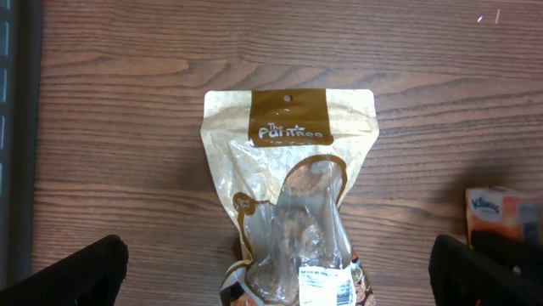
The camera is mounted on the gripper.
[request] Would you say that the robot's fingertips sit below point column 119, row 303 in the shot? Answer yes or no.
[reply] no
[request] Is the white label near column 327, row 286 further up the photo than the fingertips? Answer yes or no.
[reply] no
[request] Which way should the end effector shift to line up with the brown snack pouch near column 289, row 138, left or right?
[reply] right
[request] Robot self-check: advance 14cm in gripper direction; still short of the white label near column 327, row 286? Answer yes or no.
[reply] no
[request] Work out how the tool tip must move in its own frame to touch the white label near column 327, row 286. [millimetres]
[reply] 47 right, then 128 down, then 87 forward
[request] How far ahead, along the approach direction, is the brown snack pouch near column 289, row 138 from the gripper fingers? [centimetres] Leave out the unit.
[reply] 13.8
